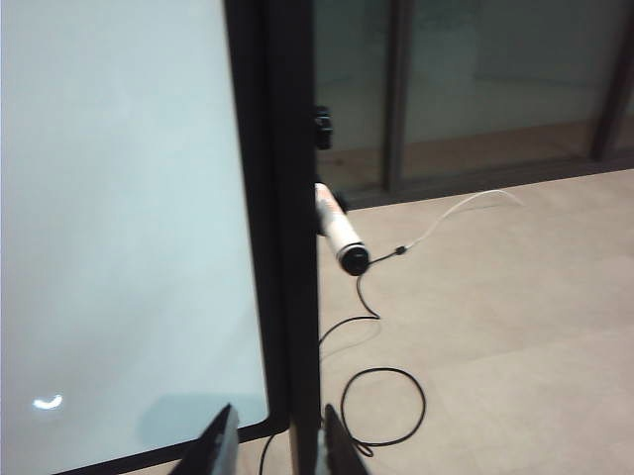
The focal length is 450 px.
From the look of it, point column 305, row 268 is 257 millimetres from the camera.
From the look of it, point column 42, row 327 is 247 millimetres from the camera.
From the look of it, point column 571, row 324 is 1350 millimetres from the camera.
From the look of it, point column 609, row 425 is 1058 millimetres from the camera.
From the look of it, point column 121, row 62 is 194 millimetres from the camera.
From the look of it, point column 164, row 226 is 237 millimetres from the camera.
The range from the camera to point column 287, row 445 is 1045 millimetres.
